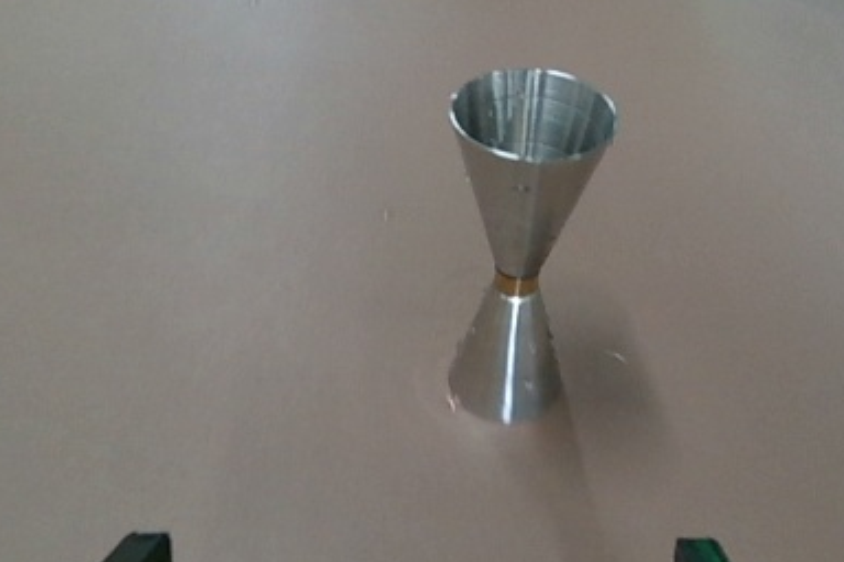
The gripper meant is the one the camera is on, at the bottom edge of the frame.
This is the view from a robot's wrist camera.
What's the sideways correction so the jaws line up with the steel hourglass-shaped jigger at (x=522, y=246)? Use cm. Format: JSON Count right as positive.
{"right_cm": 2.2}
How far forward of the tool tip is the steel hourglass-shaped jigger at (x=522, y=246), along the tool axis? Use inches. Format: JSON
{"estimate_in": 3.7}
